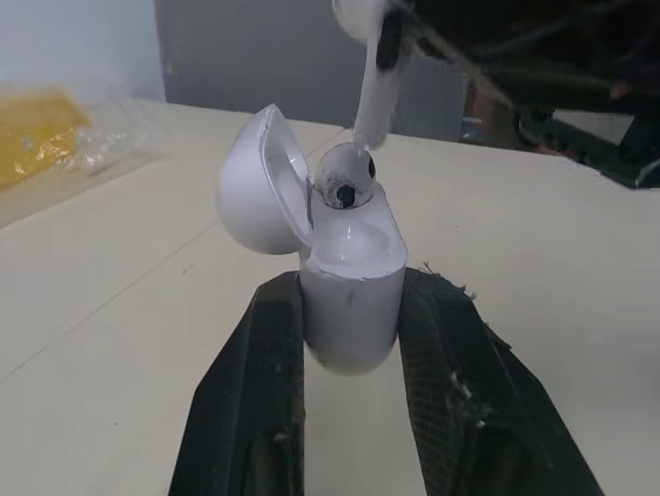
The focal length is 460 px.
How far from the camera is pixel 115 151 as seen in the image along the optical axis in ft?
1.70

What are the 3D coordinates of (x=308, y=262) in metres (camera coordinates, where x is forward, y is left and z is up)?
(0.083, 0.004, -0.003)

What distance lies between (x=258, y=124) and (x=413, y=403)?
2.28 inches

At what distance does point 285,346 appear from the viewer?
0.226ft

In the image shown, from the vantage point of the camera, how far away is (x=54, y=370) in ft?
0.77

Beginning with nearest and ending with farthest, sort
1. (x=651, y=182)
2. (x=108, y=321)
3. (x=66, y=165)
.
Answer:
1. (x=651, y=182)
2. (x=108, y=321)
3. (x=66, y=165)

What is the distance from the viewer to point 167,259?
33.2cm

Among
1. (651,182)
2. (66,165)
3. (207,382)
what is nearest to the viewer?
(207,382)

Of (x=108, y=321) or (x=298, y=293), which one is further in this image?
(x=108, y=321)

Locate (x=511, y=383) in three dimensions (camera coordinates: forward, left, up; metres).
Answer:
(0.065, -0.025, -0.019)

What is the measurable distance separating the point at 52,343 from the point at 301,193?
0.23 m

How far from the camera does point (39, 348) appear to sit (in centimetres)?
24.8

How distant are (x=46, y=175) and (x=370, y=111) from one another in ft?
1.59

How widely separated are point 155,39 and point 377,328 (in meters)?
0.98

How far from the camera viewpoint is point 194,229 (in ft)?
1.22

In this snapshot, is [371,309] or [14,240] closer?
[371,309]

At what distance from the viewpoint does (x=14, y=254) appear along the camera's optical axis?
336mm

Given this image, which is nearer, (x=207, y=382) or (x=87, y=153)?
(x=207, y=382)

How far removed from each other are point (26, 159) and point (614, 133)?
0.53m

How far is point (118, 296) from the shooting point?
0.959 ft

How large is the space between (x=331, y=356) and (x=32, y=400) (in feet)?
0.66

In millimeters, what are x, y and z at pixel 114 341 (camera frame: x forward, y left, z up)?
(255, 122, -53)

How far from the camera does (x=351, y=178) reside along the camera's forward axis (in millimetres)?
89
